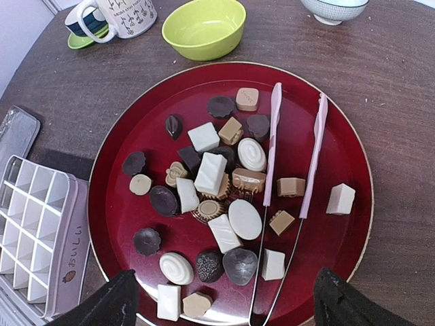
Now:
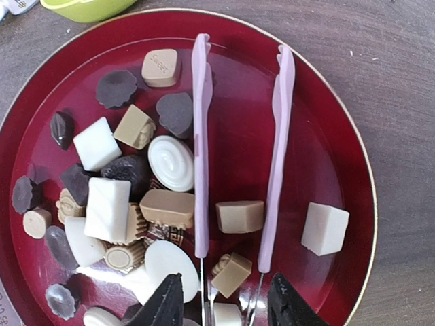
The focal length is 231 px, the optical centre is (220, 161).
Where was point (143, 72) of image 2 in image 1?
[237, 99]
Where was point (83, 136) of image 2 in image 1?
[194, 131]
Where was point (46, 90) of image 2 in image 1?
[160, 99]
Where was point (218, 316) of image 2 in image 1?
[270, 250]
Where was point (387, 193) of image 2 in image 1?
[385, 191]
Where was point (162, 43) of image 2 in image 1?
[247, 84]
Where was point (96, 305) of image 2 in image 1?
[173, 251]
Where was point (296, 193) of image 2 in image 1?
[324, 182]
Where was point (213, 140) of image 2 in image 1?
[277, 146]
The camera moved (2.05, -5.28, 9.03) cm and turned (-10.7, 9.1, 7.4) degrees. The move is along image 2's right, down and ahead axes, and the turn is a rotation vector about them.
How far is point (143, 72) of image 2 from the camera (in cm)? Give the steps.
Match in image 1: (237, 99)
Lens distortion: too large to triangulate
Depth by eye ≈ 14.4 cm
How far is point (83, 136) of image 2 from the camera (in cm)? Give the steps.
Match in image 1: (194, 131)
Lens distortion: too large to triangulate
Depth by eye ≈ 13.3 cm
